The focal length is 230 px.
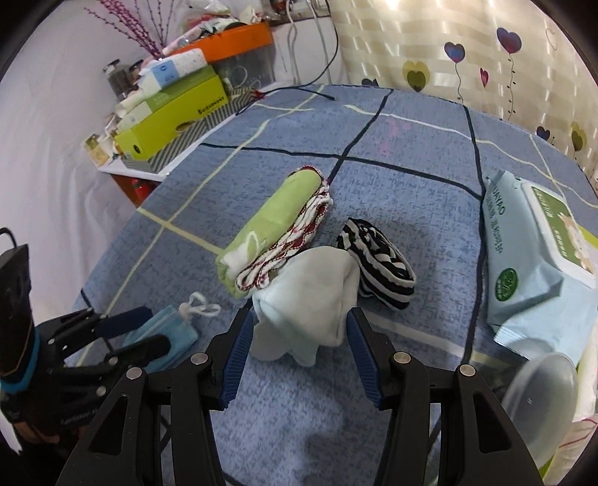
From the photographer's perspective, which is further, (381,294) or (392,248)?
(392,248)

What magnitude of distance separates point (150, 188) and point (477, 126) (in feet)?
3.531

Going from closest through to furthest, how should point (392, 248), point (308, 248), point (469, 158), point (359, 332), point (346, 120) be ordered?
point (359, 332), point (392, 248), point (308, 248), point (469, 158), point (346, 120)

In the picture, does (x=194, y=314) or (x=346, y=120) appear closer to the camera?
(x=194, y=314)

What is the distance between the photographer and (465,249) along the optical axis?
0.508 ft

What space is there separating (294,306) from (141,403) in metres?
0.087

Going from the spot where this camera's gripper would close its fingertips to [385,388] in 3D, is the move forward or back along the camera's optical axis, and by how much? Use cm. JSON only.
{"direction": "back", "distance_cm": 6.3}

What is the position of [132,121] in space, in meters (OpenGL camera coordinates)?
(-0.336, 0.270, -0.316)

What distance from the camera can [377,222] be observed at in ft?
0.618

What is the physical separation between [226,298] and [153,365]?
8.6cm

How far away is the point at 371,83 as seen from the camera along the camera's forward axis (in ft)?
1.264

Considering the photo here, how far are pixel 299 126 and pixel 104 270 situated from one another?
1.177ft

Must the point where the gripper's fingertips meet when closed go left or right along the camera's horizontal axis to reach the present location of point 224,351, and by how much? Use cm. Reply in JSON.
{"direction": "left", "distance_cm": 3.0}

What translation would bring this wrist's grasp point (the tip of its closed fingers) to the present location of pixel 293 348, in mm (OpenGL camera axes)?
(-4, -18, 5)

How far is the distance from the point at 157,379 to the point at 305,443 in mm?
102

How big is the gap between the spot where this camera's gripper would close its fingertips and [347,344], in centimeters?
4.0

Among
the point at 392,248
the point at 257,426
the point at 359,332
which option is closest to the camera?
the point at 359,332

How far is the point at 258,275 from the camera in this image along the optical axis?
136 millimetres

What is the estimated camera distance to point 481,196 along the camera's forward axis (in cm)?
17.7

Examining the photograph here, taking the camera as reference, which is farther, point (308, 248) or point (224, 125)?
point (224, 125)

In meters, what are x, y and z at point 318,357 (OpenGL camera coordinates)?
(0.013, -0.068, -0.140)

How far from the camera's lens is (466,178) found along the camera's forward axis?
19.7 centimetres

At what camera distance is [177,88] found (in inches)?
13.83

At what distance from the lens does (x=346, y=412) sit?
4.57 inches

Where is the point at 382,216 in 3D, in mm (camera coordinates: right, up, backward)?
(74, 33, -191)

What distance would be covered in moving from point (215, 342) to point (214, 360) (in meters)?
0.012

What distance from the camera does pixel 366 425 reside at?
4.27 inches
